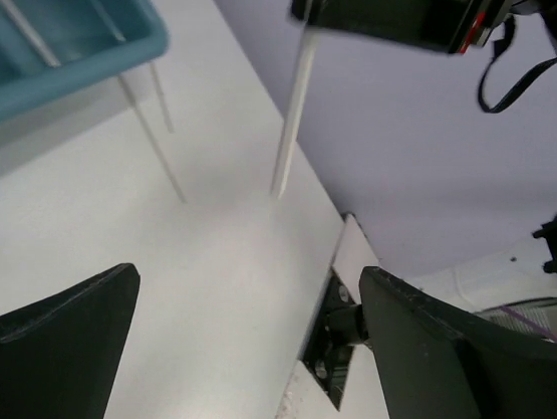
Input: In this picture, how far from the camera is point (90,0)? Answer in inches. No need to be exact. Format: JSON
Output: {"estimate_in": 15}
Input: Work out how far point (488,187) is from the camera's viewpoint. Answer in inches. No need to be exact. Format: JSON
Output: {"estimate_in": 29}
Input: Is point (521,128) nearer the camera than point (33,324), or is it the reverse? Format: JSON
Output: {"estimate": "point (33,324)"}
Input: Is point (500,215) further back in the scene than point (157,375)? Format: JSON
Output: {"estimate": true}
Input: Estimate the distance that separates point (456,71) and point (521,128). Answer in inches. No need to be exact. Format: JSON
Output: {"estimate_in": 6}
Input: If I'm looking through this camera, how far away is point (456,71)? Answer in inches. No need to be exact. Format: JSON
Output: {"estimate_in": 26}
